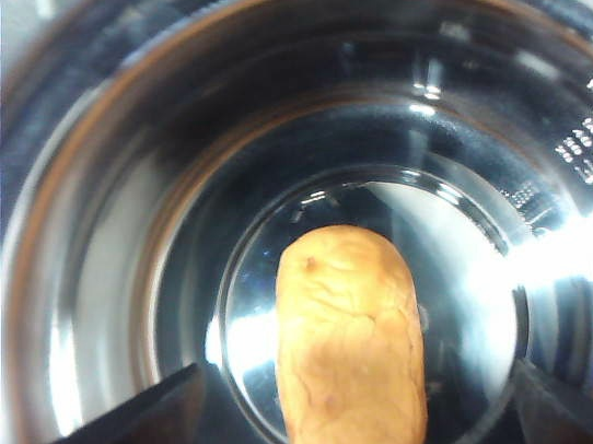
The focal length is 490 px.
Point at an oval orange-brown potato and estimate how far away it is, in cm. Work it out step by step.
Pixel: (350, 358)
Opposite edges: (276, 364), (424, 357)
Size in pixels = √((424 − 276)² + (364 − 357)²) = 148 px
Actual size ≈ 4.7 cm
Depth = focal length × actual size / size in pixels = 490 × 4.7 / 148 = 15.6 cm
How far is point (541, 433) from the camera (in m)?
0.109
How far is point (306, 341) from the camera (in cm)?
15.3
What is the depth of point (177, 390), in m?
0.108
